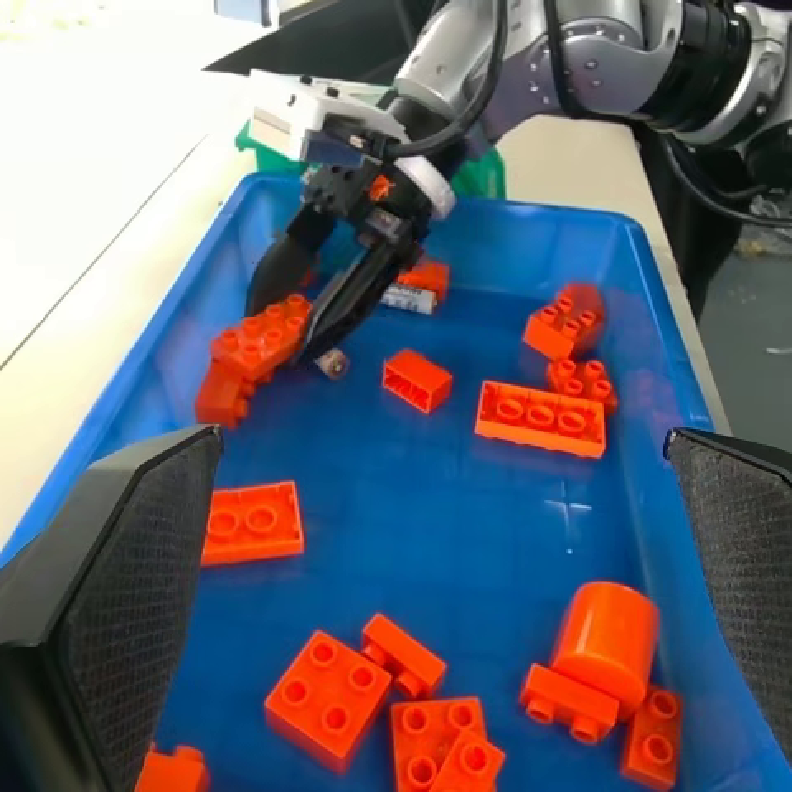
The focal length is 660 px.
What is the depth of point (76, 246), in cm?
42.5
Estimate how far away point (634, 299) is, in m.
0.332
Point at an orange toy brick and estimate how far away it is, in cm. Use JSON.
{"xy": [329, 697], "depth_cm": 20.8}
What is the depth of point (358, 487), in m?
0.288
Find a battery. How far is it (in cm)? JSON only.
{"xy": [406, 297], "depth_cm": 37.2}
